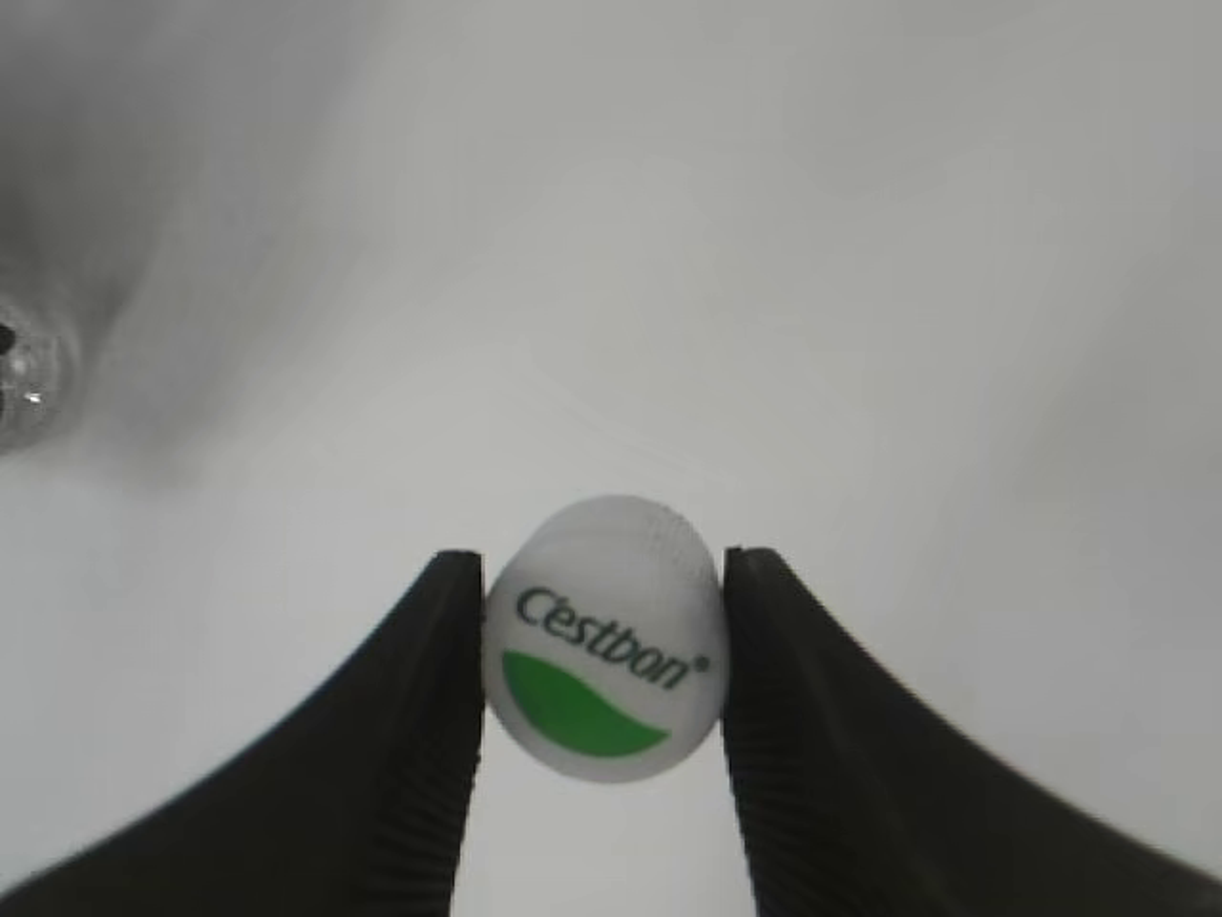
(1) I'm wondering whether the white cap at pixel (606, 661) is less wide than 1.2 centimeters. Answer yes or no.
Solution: no
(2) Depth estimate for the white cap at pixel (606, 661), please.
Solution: 10.5 centimeters
